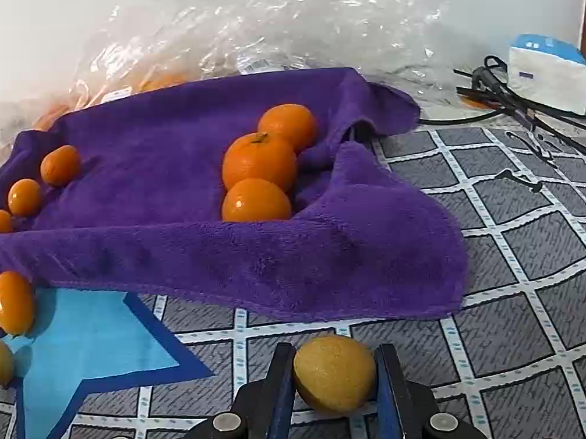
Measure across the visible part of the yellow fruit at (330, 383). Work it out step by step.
True size ≈ 2.4 cm
Opposite edges: (323, 412), (344, 336)
Size in the image = √((344 − 323)² + (412 − 336)²) = 79 px
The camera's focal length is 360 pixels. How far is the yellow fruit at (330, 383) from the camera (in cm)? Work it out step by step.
Depth = focal length × true size / size in the image = 360 × 2.4 / 79 = 10.9 cm
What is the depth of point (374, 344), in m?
0.136
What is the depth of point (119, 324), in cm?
15.1
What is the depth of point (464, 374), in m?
0.123
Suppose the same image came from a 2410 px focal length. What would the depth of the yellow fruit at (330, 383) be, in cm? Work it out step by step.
Depth = focal length × true size / size in the image = 2410 × 2.4 / 79 = 73.2 cm
